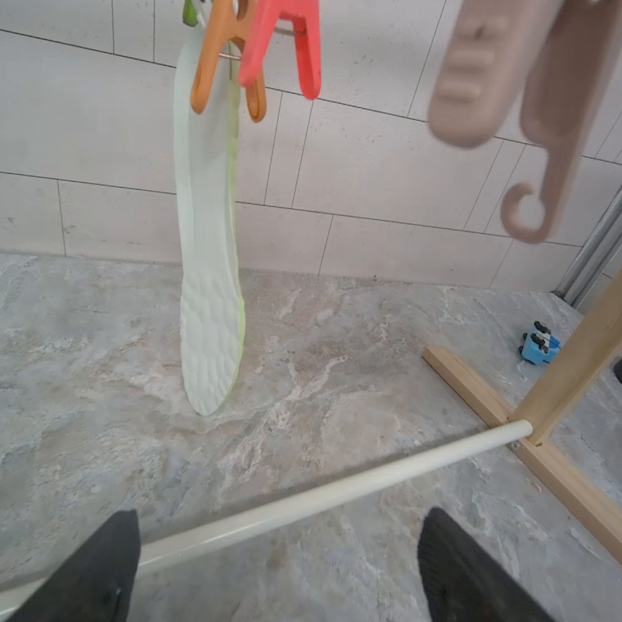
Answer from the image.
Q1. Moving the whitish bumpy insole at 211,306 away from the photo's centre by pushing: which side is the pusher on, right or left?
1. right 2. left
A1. 1.

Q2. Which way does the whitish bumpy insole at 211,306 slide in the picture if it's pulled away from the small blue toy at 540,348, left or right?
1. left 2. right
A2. 1.

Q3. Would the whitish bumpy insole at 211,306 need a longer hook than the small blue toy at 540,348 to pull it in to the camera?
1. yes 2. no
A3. 2.

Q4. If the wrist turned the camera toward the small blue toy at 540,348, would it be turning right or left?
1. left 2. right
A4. 2.

